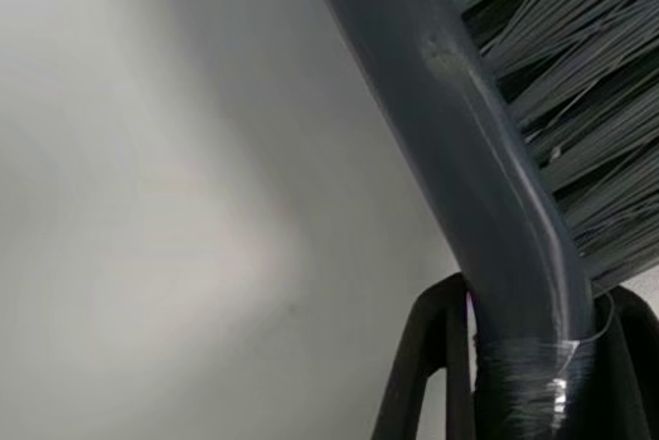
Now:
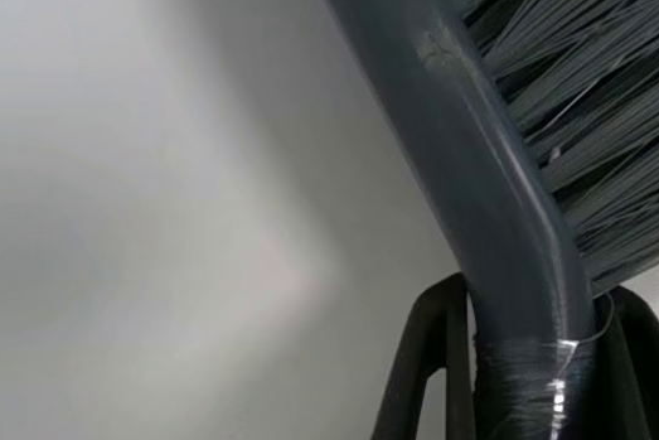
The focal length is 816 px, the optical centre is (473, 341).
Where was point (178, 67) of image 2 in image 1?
out of view
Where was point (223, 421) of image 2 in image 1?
[359, 259]
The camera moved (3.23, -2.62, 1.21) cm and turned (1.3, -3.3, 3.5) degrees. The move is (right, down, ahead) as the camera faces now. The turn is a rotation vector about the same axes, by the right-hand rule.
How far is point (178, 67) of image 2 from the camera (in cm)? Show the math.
Match in image 1: out of view, so can't triangulate
Depth by eye ≈ 15.6 cm
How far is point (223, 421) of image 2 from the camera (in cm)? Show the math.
Match in image 1: (359, 259)
Lens distortion: small
With the camera's turn undone = (359, 259) rotated by (-1.3, 3.3, -3.5) degrees = (403, 284)
Shift in x = 403 − 223 = 180 px
Pixels from centre = 403 − 473 = -70 px
Depth = (focal length × move right − pixels from centre × move ahead) / shift = (816 × 3.23 − (-70) × 1.21) / 180 = (2635.68 − (-84.7)) / 180 = 2720.38 / 180 = 15.1 cm
